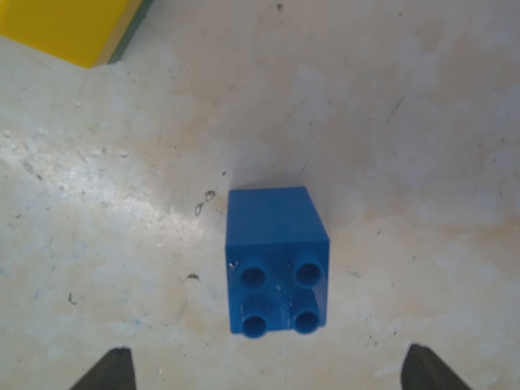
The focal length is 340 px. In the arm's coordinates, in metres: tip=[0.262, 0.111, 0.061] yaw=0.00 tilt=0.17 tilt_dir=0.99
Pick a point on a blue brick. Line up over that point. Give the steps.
Blue brick: at (276, 239)
Going straight down, the gripper lands at: (271, 323)
Gap right in the picture ~ 0.002 m
Gap up in the picture ~ 0.025 m
Picture right, in the arm's axes = (cos(yaw), sin(yaw)) = (cos(0.00), sin(0.00)) = (1.000, 0.000)
Picture up, in the arm's axes = (-sin(yaw), cos(yaw)) = (0.000, 1.000)
Move = gap right * picture right + gap up * picture up = 0.002 * (1.000, 0.000) + 0.025 * (0.000, 1.000) = (0.002, 0.025) m
New position = tip + move = (0.262, 0.111) + (0.002, 0.025) = (0.264, 0.136) m
Length of the move = sqrt(0.002**2 + 0.025**2) = 0.025 m
Lined up to begin with (within 0.02 m)? 0.025 >= 0.02, so no
